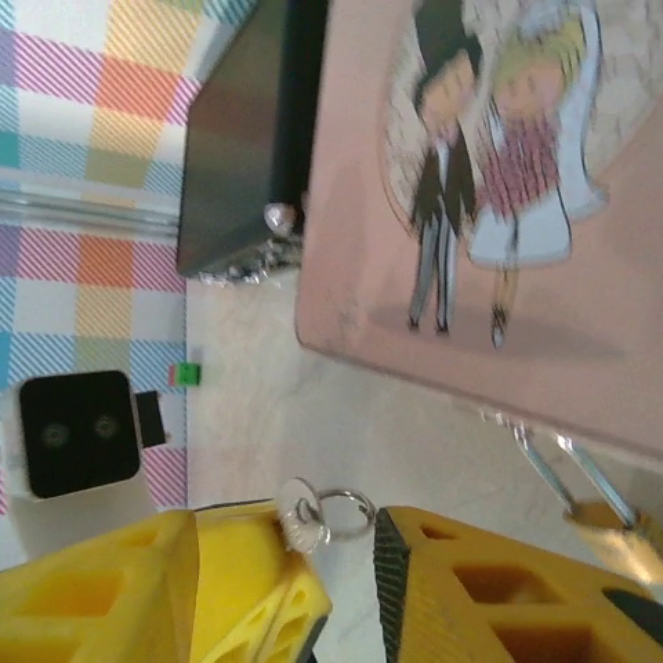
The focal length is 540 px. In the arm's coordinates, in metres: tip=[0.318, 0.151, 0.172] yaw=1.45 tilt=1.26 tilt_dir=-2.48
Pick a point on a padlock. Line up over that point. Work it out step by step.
Padlock: pixel (631, 536)
Going straight down, the gripper lands at: (586, 522)
Gap right in the picture ≈ -0.034 m (measured parallel to the ground, though from here the point appears right of the landing spot)
Gap up in the picture ≈ -0.008 m
Picture right, in the arm's axes = (cos(yaw), sin(yaw)) = (cos(1.45), sin(1.45)) = (0.121, 0.993)
Picture up, in the arm's axes = (-sin(yaw), cos(yaw)) = (-0.993, 0.121)
Move = gap right * picture right + gap up * picture up = -0.034 * (0.121, 0.993) + (-0.008) * (-0.993, 0.121) = (0.004, -0.035) m
Target = tip + move = (0.318, 0.151) + (0.004, -0.035) = (0.322, 0.116) m
Length of the move = sqrt(0.004^2 + (-0.035)^2) = 0.035 m
Lined up already (within 0.02 m)? 0.035 >= 0.02, so no
